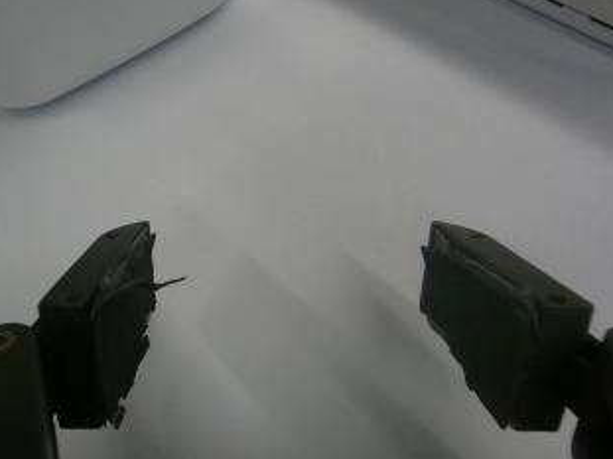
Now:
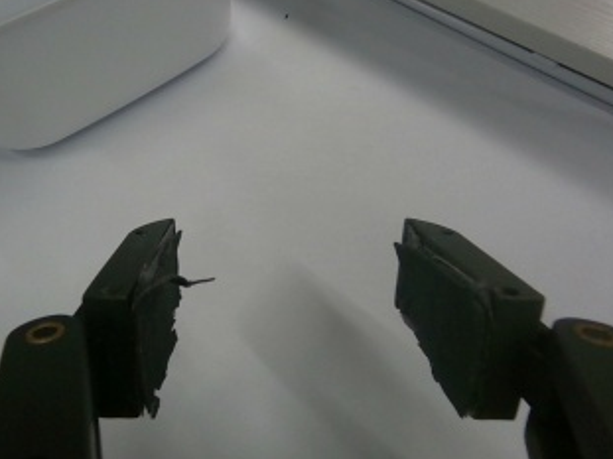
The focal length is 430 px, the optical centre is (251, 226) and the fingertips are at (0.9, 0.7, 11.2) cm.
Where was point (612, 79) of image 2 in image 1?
out of view
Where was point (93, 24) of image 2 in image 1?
out of view
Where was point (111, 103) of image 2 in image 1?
[105, 60]
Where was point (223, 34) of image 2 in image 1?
out of view
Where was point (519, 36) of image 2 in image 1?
out of view
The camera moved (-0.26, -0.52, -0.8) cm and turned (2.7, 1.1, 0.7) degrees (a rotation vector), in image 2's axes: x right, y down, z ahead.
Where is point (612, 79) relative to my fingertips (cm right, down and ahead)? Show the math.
Match in image 1: out of view, so can't triangulate
Estimated depth ≈ 16.0 cm
Right of the camera ≈ 13.6 cm
Down from the camera ≈ -5.5 cm
From the fingertips = (right, down, depth) − fingertips = (13.6, -5.5, 16.0) − (0.9, 0.7, 11.2) = (12.7, -6.2, 4.8) cm
Is that point where the fingertips would close? no
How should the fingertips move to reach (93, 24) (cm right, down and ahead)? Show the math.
Match in image 1: out of view, so can't triangulate
Estimated depth ≈ 13.9 cm
Right of the camera = (x − centre x) × depth ÷ focal length = (93 − 251) × 13.9 ÷ 430 = -5.1 cm
Down from the camera = (y − centre y) × depth ÷ focal length = (24 − 226) × 13.9 ÷ 430 = -6.5 cm
From the fingertips = (right, down, depth) − fingertips = (-5.1, -6.5, 13.9) − (0.9, 0.7, 11.2) = (-6.0, -7.2, 2.7) cm
Is that point where the fingertips would close? no
